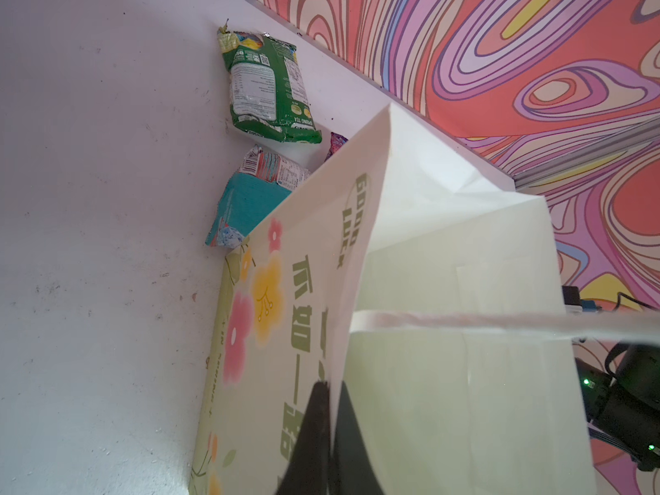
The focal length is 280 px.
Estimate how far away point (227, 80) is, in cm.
36.2
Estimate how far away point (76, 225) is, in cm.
24.8
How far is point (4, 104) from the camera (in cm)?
23.9
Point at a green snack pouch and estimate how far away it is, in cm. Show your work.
Position in the image: (270, 110)
Edges: (260, 34), (279, 141)
Size in pixels = √((279 - 260)² + (141 - 34)²) = 109 px
Physical size ≈ 13.5 cm
Depth = focal length × physical size / size in pixels = 280 × 13.5 / 109 = 34.7 cm
